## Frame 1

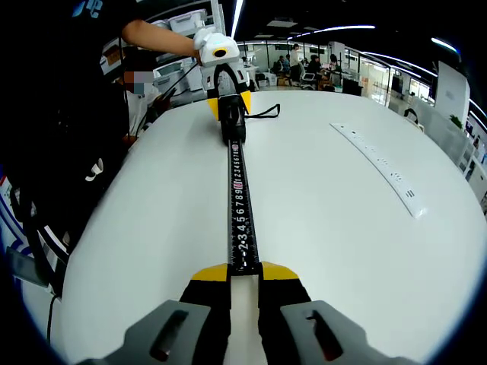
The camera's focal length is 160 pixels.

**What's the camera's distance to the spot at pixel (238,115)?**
Approx. 259 millimetres

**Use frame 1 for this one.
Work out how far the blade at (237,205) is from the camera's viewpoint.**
Approx. 175 millimetres

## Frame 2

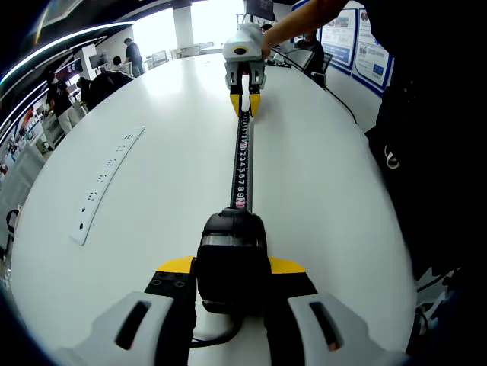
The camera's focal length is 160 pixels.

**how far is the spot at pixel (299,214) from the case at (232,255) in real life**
Approx. 136 millimetres

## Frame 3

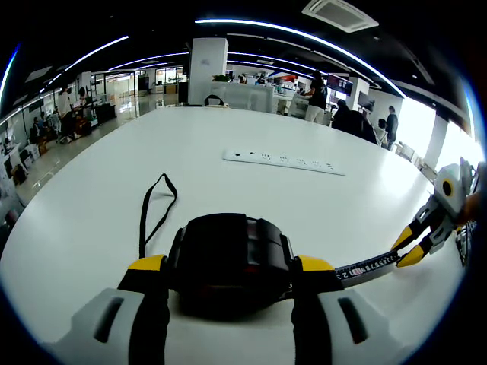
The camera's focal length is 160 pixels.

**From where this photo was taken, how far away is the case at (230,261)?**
Approx. 70 millimetres

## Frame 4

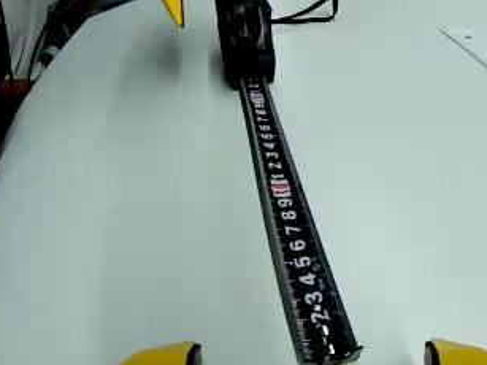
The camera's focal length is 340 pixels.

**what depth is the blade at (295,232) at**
Approx. 171 millimetres

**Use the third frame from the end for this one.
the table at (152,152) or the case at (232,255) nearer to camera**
The case

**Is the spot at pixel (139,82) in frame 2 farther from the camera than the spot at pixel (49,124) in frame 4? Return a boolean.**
True

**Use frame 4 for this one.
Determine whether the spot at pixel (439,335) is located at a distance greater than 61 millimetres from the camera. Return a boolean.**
True

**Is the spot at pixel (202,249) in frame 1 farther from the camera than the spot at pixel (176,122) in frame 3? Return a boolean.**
False

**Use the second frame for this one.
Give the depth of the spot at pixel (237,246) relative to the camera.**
Approx. 83 millimetres

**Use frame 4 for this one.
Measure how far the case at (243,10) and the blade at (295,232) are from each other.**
Approx. 184 millimetres

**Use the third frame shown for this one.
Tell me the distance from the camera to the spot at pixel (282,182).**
Approx. 276 millimetres

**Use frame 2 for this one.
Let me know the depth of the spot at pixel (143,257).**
Approx. 153 millimetres

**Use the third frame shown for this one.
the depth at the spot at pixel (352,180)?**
Approx. 317 millimetres

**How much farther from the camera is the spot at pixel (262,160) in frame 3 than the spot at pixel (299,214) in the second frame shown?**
138 millimetres

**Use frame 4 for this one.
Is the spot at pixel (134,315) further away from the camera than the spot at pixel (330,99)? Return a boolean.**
False

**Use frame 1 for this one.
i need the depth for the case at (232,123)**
Approx. 263 millimetres

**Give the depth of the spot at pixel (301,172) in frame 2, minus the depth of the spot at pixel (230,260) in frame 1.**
113 millimetres

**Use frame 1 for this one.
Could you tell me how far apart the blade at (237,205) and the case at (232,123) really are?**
Approx. 159 millimetres

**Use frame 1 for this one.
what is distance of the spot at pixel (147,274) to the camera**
Approx. 132 millimetres

